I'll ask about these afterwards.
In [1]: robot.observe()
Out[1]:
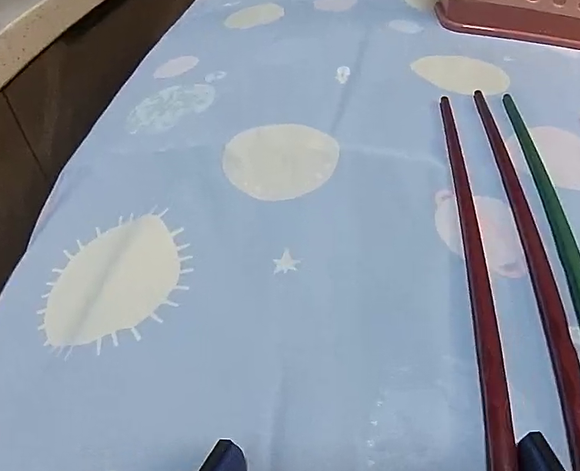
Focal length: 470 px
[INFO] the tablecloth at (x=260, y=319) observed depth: 14.7 centimeters
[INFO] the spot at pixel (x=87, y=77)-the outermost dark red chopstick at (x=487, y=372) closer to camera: the outermost dark red chopstick at (x=487, y=372)
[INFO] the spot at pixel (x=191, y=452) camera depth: 11.9 centimeters
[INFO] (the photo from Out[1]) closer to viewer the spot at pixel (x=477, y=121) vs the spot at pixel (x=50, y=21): the spot at pixel (x=477, y=121)
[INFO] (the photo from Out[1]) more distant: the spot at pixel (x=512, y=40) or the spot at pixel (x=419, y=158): the spot at pixel (x=512, y=40)
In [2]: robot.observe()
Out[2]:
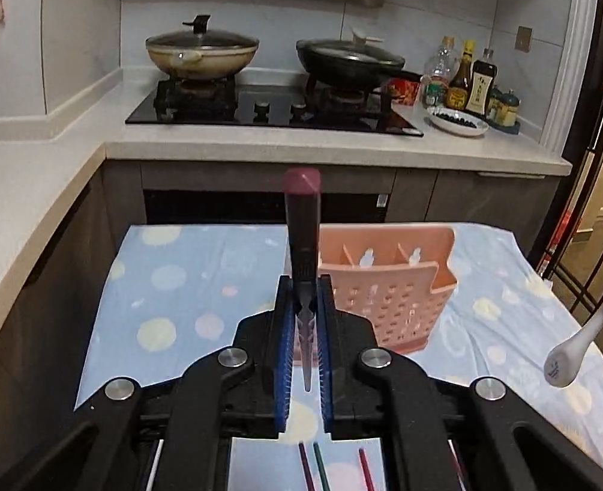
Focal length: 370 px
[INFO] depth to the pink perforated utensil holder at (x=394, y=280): 33.6 centimeters
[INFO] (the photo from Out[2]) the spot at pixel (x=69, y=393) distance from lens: 52.0 centimeters
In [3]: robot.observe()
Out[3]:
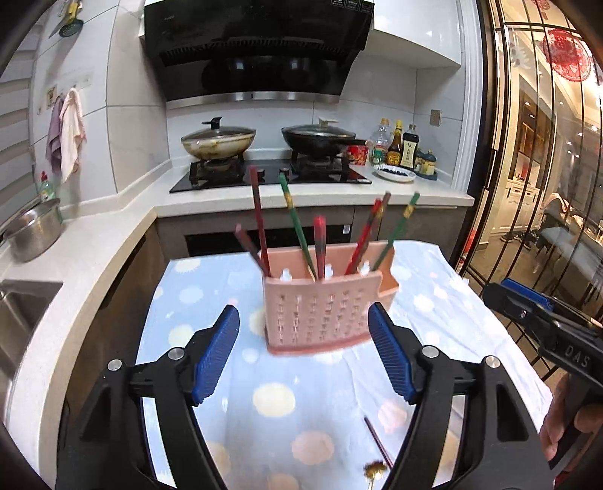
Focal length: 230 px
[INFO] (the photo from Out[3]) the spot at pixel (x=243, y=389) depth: 25.8 centimeters
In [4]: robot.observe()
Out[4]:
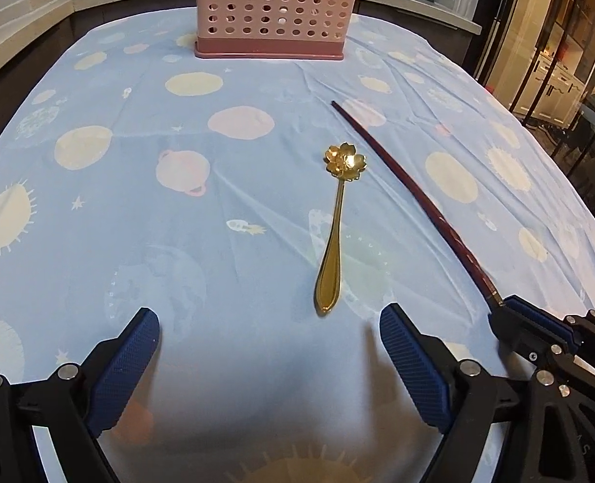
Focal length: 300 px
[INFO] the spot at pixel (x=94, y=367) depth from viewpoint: 6.8 centimeters
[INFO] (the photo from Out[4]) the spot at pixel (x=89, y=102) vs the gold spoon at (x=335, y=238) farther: the spot at pixel (x=89, y=102)
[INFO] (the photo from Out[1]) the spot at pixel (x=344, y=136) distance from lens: 20.8 centimeters
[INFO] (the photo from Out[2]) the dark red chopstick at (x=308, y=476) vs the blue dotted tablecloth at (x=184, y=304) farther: the blue dotted tablecloth
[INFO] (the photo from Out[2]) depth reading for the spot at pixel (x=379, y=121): 95.8 centimeters
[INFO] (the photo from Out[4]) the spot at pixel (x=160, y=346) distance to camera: 11.3 centimeters
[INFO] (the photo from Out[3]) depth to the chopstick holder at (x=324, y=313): 27.5 centimeters
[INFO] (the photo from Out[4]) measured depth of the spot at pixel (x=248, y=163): 18.4 centimeters
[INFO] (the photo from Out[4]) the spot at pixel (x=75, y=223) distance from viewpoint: 13.7 centimeters
